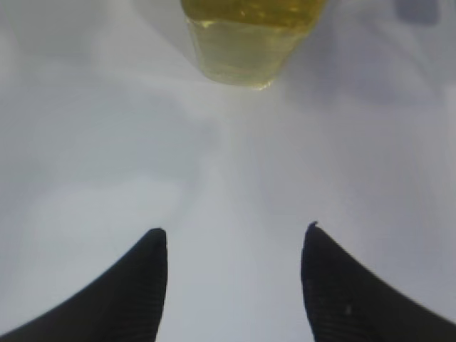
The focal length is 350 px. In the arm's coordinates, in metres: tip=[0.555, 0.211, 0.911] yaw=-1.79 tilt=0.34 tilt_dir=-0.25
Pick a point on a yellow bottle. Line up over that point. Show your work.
Yellow bottle: pixel (244, 38)
Spot straight below the gripper: (230, 196)
Error right in the picture ≈ 0.004 m
Error up in the picture ≈ 0.084 m
Picture right, in the arm's axes = (cos(yaw), sin(yaw)) = (cos(-1.79), sin(-1.79)) = (-0.217, -0.976)
Picture up, in the arm's axes = (-sin(yaw), cos(yaw)) = (0.976, -0.217)
Move = error right × picture right + error up × picture up = 0.004 × (-0.217, -0.976) + 0.084 × (0.976, -0.217) = (0.081, -0.022) m
Goal = tip + move = (0.555, 0.211) + (0.081, -0.022) = (0.636, 0.189) m
Length of the move = √(0.081² + (-0.022)²) = 0.084 m
Lined up before moving (within 0.02 m)? 0.084 ≥ 0.02, so no
